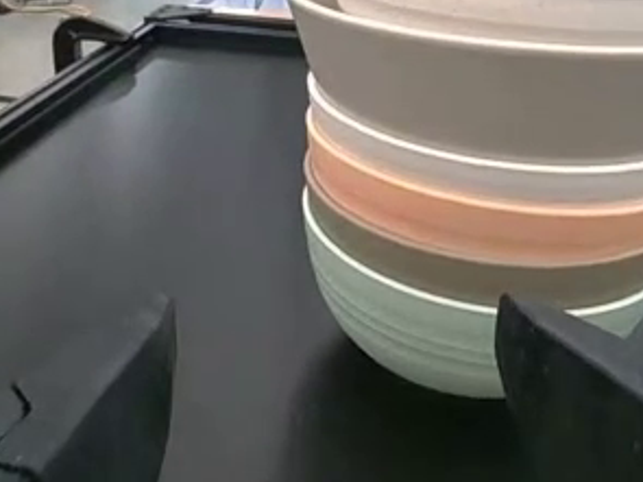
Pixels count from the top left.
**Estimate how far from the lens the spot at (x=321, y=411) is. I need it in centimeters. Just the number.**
30.9

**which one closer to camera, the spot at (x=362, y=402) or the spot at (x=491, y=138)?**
spot at (x=491, y=138)

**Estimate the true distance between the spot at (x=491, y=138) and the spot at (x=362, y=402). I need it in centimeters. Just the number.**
14.8

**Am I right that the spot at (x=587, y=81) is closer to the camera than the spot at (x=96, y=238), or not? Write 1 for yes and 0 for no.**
1

